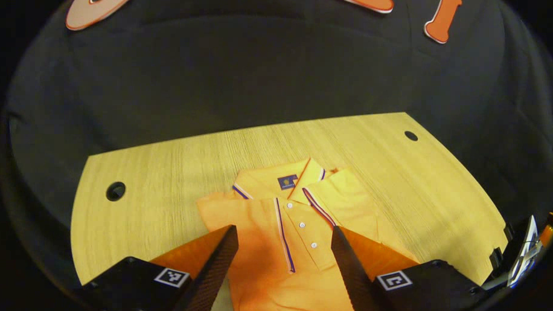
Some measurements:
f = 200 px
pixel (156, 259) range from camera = 8.3 cm
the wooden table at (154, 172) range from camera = 38.0 cm
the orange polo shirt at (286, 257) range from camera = 26.1 cm
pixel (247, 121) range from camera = 49.7 cm
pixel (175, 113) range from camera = 40.0 cm
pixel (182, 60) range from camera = 31.1 cm
